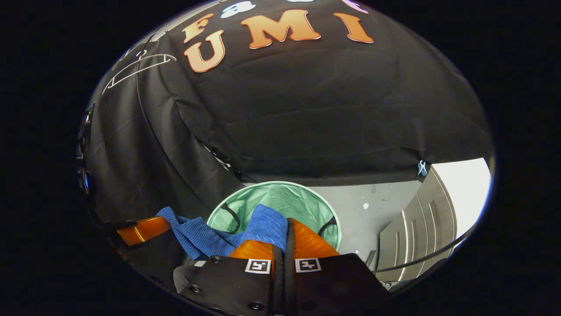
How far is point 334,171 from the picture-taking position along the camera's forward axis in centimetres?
103.6

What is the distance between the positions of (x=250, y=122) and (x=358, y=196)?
105.0cm

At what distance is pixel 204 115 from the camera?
790 millimetres

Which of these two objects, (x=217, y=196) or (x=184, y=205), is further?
(x=217, y=196)

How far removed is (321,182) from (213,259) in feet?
3.834

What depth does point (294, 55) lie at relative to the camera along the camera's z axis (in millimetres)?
501

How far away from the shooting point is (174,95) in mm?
650

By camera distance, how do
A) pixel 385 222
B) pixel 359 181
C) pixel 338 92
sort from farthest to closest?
pixel 359 181, pixel 385 222, pixel 338 92

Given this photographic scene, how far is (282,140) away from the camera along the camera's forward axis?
894 millimetres

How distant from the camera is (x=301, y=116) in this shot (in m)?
0.750

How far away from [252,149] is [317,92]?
610 mm

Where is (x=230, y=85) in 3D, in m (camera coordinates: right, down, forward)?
(-0.285, -0.482, 0.645)

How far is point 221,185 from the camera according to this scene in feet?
3.397

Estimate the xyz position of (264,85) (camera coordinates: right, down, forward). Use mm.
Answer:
(-89, -456, 637)

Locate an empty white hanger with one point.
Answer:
[135, 69]

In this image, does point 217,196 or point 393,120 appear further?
point 217,196

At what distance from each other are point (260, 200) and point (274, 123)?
524 mm

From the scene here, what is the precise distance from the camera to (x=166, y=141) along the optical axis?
28.48 inches
